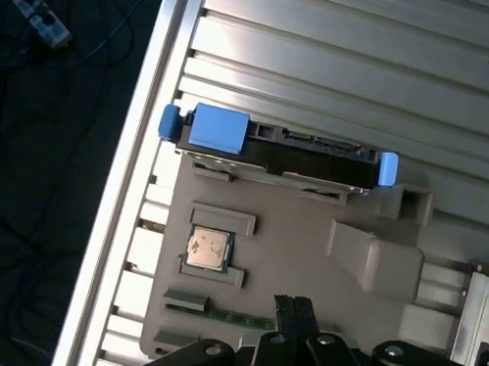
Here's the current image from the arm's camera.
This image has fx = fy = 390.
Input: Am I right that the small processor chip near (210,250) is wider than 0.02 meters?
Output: yes
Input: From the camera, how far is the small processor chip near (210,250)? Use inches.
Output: 12.8 inches
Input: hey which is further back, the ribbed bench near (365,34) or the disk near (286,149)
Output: the ribbed bench
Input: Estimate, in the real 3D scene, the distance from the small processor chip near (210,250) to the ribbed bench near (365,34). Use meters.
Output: 0.237 meters
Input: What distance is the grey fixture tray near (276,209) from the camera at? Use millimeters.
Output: 336 millimeters
